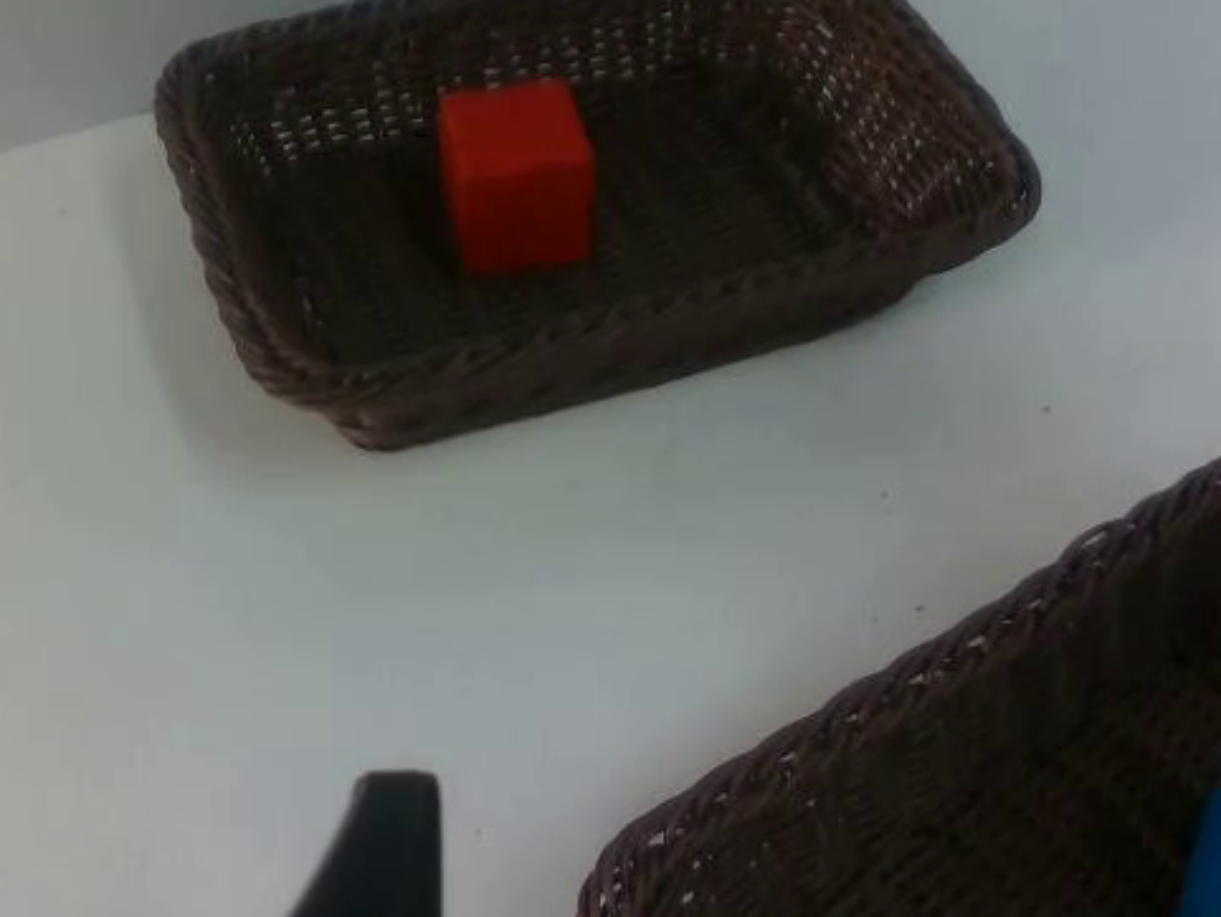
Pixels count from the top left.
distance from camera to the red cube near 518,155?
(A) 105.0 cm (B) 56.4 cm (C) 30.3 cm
(B) 56.4 cm
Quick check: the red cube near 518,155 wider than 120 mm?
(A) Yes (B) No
(B) No
